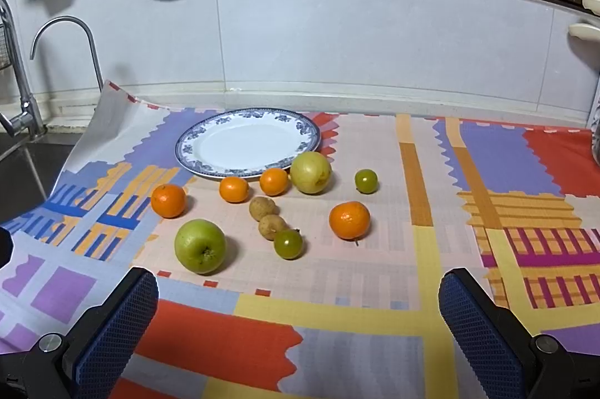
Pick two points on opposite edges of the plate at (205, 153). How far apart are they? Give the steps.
True span ≈ 21.8 cm
Edge pixels: (175, 153), (320, 135)
Apparent span = sqrt((320 - 175)^2 + (153 - 135)^2) = 146 px
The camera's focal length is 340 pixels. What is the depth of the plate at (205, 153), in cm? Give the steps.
Distance = focal length * true span / apparent span = 340 * 21.8 / 146 = 50.8 cm
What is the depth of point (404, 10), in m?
0.49
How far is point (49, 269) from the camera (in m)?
0.29
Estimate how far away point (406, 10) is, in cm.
48.9
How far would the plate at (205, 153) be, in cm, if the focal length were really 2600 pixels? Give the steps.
Distance = focal length * true span / apparent span = 2600 * 21.8 / 146 = 388.2 cm
